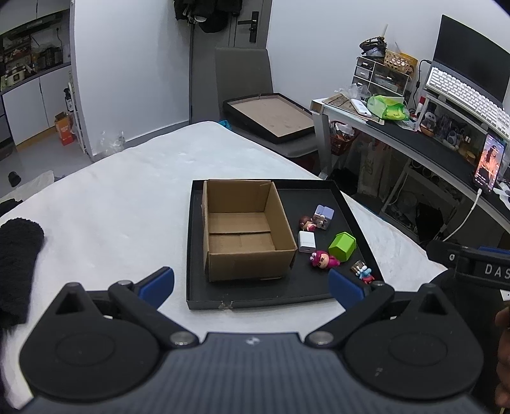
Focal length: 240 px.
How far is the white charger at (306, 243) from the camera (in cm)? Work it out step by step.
Real span ≈ 4.9 cm
Endpoints: (306, 231), (306, 253)
Apparent span = 253 − 231 = 22 px
Distance from the camera = focal length × real span / apparent span = 240 × 4.9 / 22 = 53.5 cm
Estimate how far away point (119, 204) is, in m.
0.553
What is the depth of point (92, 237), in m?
0.466
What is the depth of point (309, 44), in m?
0.927
